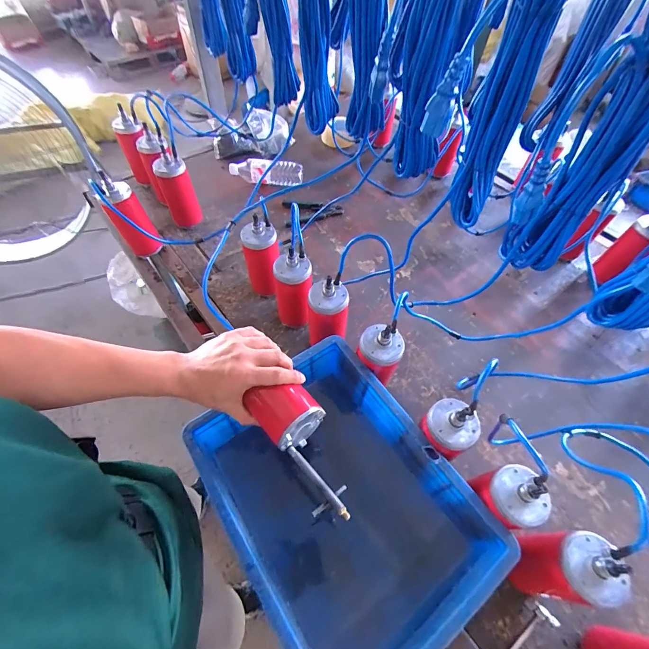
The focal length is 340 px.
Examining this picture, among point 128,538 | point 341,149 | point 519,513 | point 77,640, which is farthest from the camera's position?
point 341,149

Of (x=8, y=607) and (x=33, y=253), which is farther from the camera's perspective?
(x=33, y=253)

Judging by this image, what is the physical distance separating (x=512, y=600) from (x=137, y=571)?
53.3 cm

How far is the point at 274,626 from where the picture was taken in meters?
0.387

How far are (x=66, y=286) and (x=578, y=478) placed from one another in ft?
6.414

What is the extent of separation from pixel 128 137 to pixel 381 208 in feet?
2.239

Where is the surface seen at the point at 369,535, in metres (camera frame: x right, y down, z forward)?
(0.108, 0.503, 0.801)

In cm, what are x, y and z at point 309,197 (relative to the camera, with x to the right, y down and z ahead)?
(-4.6, -39.0, 103.0)

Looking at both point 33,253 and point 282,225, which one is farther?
point 33,253

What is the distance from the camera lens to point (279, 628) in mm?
386

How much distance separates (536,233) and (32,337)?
2.059ft

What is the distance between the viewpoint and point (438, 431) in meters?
0.485

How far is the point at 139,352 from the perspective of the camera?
424 mm

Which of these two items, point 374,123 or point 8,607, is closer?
point 8,607

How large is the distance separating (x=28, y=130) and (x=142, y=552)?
1635 millimetres

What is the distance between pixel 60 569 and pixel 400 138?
616 millimetres

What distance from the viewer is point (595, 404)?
68.0 centimetres

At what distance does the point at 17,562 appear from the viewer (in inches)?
8.28

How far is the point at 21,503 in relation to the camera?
231 millimetres

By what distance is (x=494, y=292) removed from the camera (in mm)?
847

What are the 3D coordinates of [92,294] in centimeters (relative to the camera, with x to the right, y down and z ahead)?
(-110.3, -14.1, 159.4)

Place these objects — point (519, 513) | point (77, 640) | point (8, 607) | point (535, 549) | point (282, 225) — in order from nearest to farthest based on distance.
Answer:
point (8, 607), point (77, 640), point (519, 513), point (535, 549), point (282, 225)

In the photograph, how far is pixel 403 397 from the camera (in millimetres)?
702
